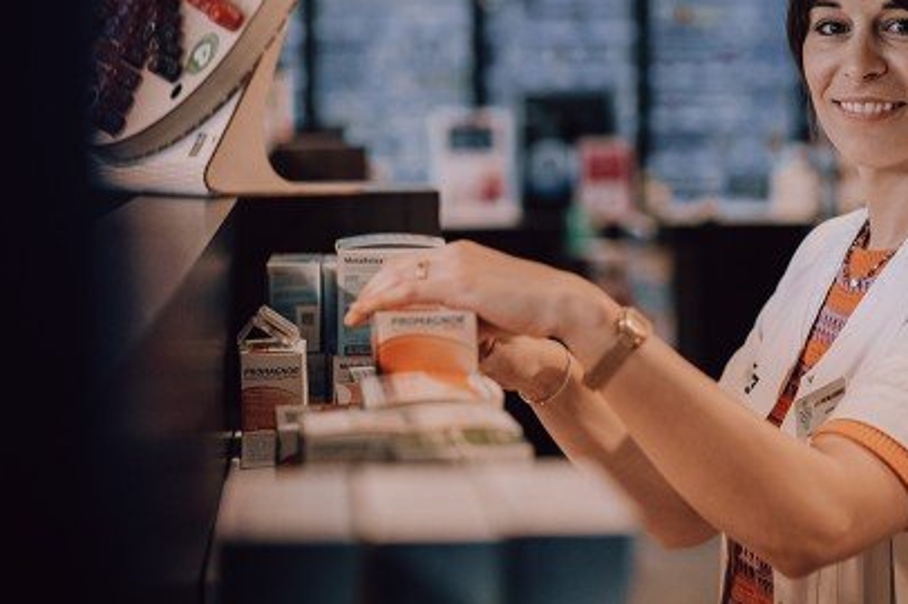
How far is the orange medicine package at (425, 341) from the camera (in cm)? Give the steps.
Opposite edges: (372, 346), (478, 346)
Real span ~ 8.1 cm
Span in the image = 478 - 372 = 106 px
Focal length ~ 1680 px
Distance = focal length * real span / span in the image = 1680 * 8.1 / 106 = 128.4 cm
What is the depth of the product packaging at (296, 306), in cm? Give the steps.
Opposite edges: (310, 253), (311, 352)
Real span ~ 8.5 cm
Span in the image = sqrt((311 - 310)**2 + (352 - 253)**2) = 99 px
Distance = focal length * real span / span in the image = 1680 * 8.5 / 99 = 144.2 cm
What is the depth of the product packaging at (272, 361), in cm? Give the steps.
Opposite edges: (266, 305), (270, 433)
Real span ~ 10.4 cm
Span in the image = sqrt((270 - 266)**2 + (433 - 305)**2) = 128 px
Distance = focal length * real span / span in the image = 1680 * 10.4 / 128 = 136.5 cm
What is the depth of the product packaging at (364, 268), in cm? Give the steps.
Opposite edges: (367, 233), (367, 355)
Real span ~ 10.3 cm
Span in the image = 355 - 233 = 122 px
Distance = focal length * real span / span in the image = 1680 * 10.3 / 122 = 141.8 cm
